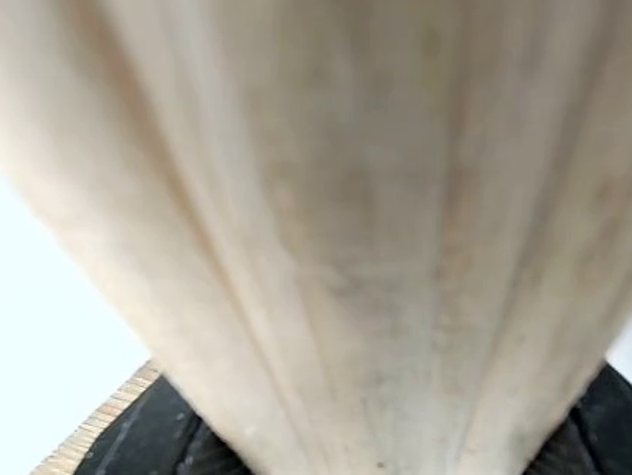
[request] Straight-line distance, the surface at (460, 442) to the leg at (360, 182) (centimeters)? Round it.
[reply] Roughly 4 centimeters in a straight line.
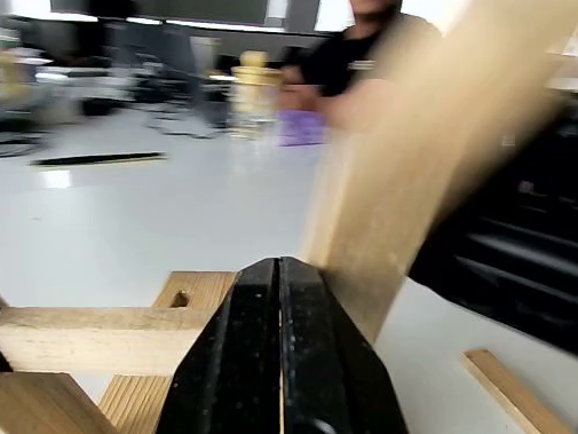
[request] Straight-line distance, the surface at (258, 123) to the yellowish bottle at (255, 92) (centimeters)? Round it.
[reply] Roughly 7 centimeters in a straight line.
